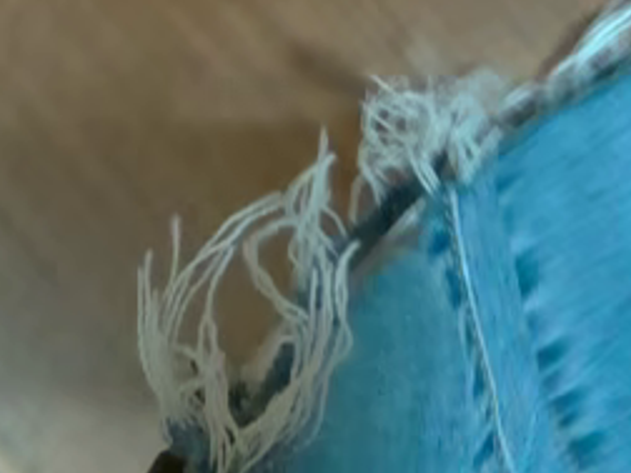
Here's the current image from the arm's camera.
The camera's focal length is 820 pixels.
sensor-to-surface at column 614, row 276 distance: 20.5 centimetres
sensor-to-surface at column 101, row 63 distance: 18.3 centimetres
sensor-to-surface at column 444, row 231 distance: 19.7 centimetres
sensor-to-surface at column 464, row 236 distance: 19.8 centimetres
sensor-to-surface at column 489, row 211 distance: 19.8 centimetres
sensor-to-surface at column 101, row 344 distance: 19.1 centimetres
